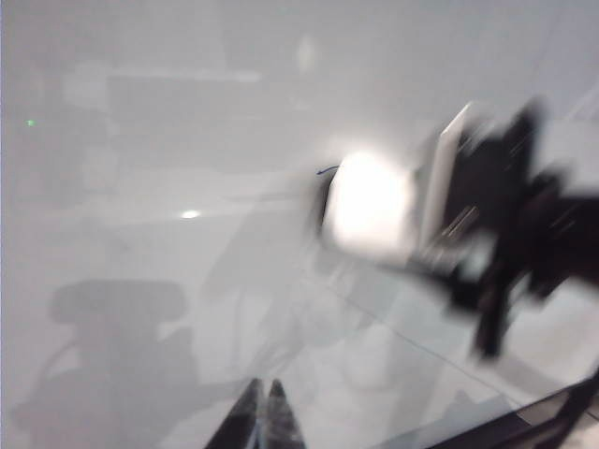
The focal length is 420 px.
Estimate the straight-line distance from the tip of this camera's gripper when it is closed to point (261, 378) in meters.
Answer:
0.257

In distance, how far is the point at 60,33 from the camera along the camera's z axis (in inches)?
7.38

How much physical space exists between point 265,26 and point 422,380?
374mm

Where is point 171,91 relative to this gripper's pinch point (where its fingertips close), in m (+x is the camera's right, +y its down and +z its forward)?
(-0.060, -0.106, 0.122)

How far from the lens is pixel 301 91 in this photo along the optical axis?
9.74 inches

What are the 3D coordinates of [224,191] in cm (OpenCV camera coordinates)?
(-5.0, -2.0, 25.2)

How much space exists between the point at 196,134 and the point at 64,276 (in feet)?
0.347

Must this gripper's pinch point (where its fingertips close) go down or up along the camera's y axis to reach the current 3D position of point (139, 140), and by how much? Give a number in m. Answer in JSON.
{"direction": "up", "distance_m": 0.082}

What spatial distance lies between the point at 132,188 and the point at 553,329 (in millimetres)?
519

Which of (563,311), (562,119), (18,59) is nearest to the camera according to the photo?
(18,59)

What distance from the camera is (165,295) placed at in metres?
0.265

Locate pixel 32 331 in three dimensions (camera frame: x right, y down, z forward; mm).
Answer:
(-154, 59, 238)

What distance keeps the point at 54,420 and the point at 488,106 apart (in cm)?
36.6

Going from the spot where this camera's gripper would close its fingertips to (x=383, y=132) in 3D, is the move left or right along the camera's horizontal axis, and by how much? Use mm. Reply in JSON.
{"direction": "right", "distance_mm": 60}

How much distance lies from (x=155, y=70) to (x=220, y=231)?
0.098 m

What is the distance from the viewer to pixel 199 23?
0.210 m

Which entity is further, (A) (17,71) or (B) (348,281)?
(B) (348,281)

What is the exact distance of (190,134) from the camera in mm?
230

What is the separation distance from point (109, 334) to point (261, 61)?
0.185 m

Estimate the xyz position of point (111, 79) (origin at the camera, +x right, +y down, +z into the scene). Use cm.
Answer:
(-9.3, -7.0, 20.3)

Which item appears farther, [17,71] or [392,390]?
[392,390]

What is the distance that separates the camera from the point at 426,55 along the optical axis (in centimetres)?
27.5

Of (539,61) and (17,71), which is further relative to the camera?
(539,61)

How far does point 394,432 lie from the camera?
46.5cm

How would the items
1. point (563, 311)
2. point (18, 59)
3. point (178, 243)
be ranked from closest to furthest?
point (18, 59), point (178, 243), point (563, 311)

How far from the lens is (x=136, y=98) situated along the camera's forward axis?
21.1 cm

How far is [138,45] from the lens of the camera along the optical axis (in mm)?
202
